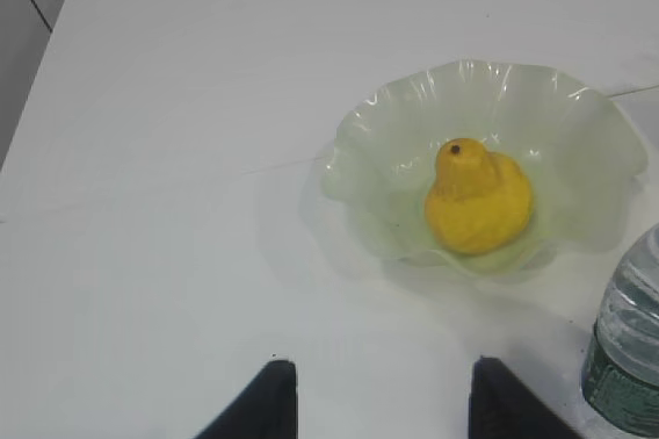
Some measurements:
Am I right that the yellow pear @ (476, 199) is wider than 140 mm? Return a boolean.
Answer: False
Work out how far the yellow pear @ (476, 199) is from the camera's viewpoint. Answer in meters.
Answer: About 0.370 m.
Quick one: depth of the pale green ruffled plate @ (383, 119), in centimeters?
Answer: 45.8 cm, roughly.
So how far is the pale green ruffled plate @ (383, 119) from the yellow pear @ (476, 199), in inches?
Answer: Around 5.0 in, point to point.
